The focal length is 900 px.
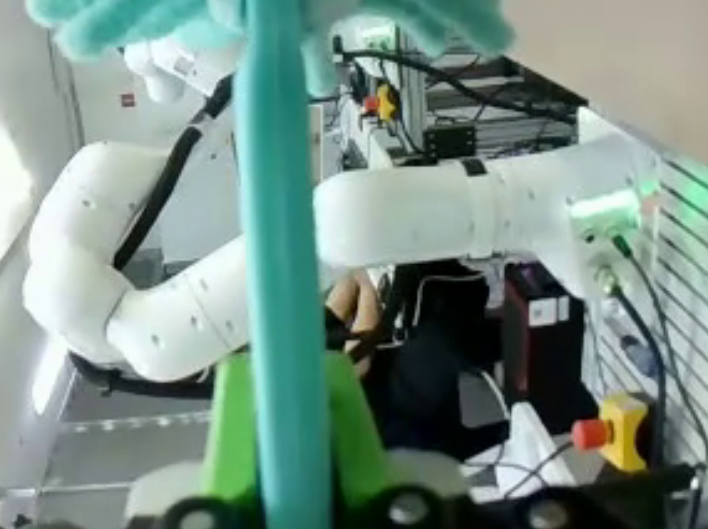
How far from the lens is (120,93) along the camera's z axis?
6.39 m

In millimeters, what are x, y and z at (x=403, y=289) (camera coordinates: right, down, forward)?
(152, 77, 2715)

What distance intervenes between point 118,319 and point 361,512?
91.0 centimetres

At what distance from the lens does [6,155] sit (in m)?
4.60

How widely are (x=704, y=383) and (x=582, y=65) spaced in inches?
14.56

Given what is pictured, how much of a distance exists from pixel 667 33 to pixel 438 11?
1.738 ft

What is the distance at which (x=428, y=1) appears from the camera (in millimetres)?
135

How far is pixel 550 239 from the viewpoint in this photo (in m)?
1.02

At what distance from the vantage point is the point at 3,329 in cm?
433.3

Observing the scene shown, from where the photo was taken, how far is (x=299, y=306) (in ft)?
0.39

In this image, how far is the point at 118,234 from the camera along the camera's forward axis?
1079 millimetres

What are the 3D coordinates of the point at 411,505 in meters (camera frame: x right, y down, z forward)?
(0.008, 0.033, 0.120)

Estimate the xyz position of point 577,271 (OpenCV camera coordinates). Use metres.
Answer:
(0.264, 0.012, 1.035)

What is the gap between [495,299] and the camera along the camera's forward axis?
2929 mm

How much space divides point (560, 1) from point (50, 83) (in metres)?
5.43

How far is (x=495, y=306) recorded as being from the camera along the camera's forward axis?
9.615 feet
